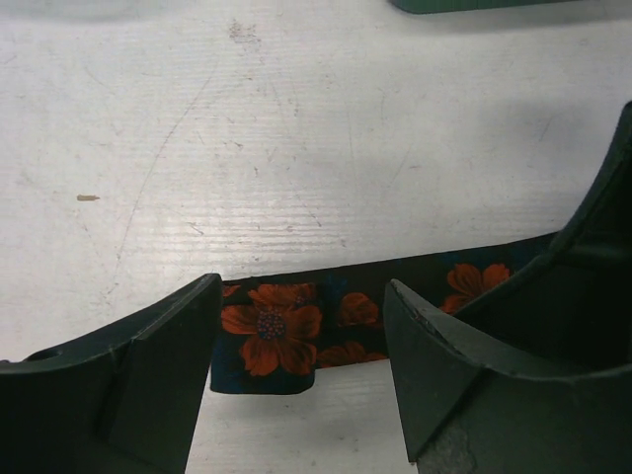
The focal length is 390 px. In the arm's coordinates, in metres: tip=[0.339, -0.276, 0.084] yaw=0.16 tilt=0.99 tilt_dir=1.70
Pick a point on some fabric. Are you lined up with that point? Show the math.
Fabric: at (290, 325)
Spot straight below the gripper: (300, 285)
Gap right in the image ≈ -0.004 m
Gap up in the image ≈ -0.017 m
Image right, in the arm's axes = (cos(yaw), sin(yaw)) = (cos(0.16), sin(0.16)) = (0.987, 0.159)
Image up, in the arm's axes = (-sin(yaw), cos(yaw)) = (-0.159, 0.987)
Move = gap right × image right + gap up × image up = -0.004 × (0.987, 0.159) + (-0.017) × (-0.159, 0.987) = (-0.001, -0.017) m
Target = tip + move = (0.339, -0.276) + (-0.001, -0.017) = (0.338, -0.293) m
Length of the move = √((-0.001)² + (-0.017)²) = 0.017 m
Lined up (within 0.02 m)? 0.017 < 0.02, so yes
